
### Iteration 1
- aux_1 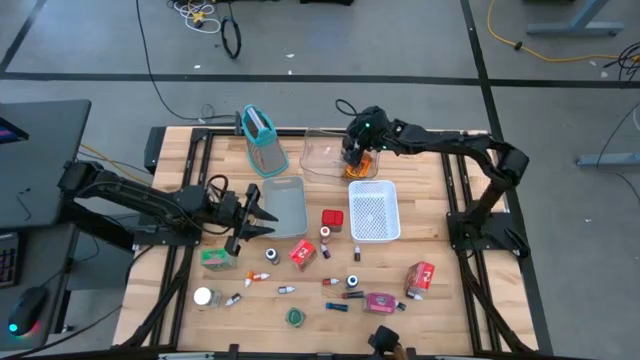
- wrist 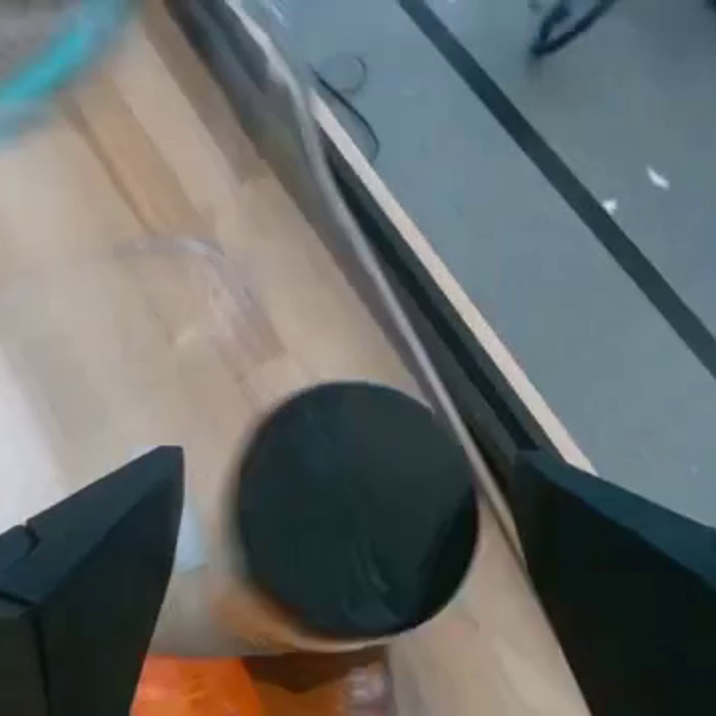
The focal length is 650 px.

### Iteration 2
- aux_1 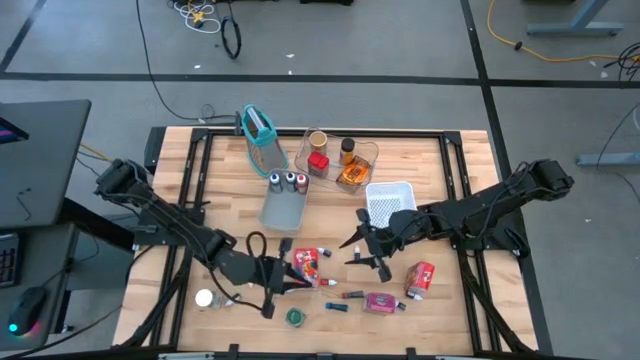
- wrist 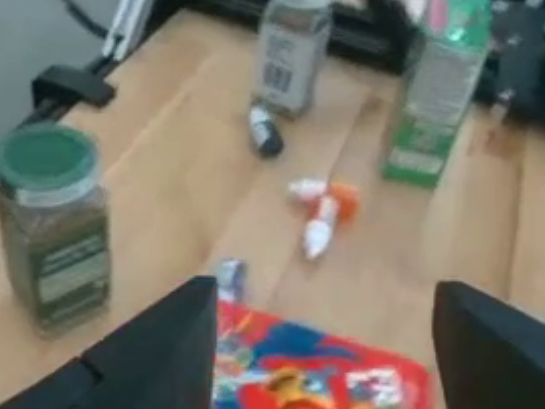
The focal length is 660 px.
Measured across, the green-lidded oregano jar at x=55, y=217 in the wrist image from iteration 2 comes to 50mm.
